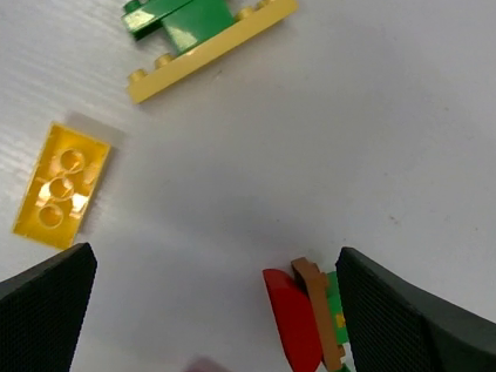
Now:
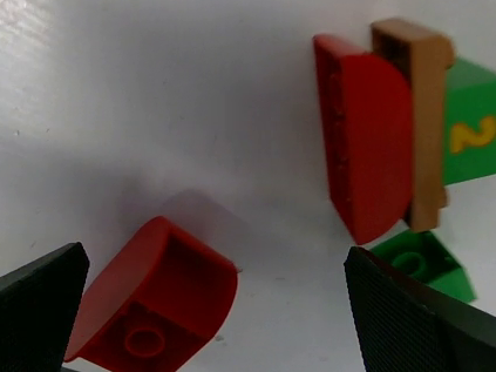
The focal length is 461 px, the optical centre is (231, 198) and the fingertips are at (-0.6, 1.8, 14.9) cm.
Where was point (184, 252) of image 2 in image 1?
out of view
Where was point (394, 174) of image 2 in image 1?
[310, 341]
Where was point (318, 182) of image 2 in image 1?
[277, 348]
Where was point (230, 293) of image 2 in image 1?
out of view
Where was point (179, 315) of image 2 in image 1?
out of view
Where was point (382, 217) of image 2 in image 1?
[310, 364]
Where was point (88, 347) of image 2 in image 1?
out of view
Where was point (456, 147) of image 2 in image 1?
[340, 324]
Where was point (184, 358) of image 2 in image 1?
out of view
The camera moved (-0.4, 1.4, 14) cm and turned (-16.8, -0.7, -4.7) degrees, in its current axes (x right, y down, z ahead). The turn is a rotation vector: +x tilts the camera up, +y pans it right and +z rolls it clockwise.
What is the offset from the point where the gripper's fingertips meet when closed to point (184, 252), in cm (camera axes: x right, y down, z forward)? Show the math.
Match in image 1: out of view, so can't triangulate
Estimated depth ≈ 15.5 cm
Right of the camera = (x - centre x) × depth / focal length = (184 - 231) × 15.5 / 461 = -1.6 cm
Down from the camera = (y - centre y) × depth / focal length = (252 - 198) × 15.5 / 461 = 1.8 cm
Offset = (right, down, depth) - fingertips = (-1.6, 1.8, 15.5) - (-0.6, 1.8, 14.9) = (-1.0, 0.0, 0.6) cm
Between the fingers? yes
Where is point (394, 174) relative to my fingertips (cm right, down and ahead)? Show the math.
Match in image 1: (310, 341)
Lens distortion: small
Without the rotation = (310, 341) rotated by (16.8, 0.7, 4.7) degrees = (306, 208)
Parallax in x = 306 - 394 = -88 px
Pixels from centre = 306 - 231 = 75 px
Depth = (focal length × move right - pixels from centre × move ahead) / parallax = (461 × (-0.4) - 75 × 14) / (-88) = (-184.4 - 1050) / (-88) = -1234.4 / (-88) = 14.0 cm
Right of the camera = (x - centre x) × depth / focal length = (394 - 231) × 14.0 / 461 = 5.0 cm
Down from the camera = (y - centre y) × depth / focal length = (174 - 198) × 14.0 / 461 = -0.7 cm
Offset = (right, down, depth) - fingertips = (5.0, -0.7, 14.0) - (-0.6, 1.8, 14.9) = (5.6, -2.5, -0.9) cm
Between the fingers? no
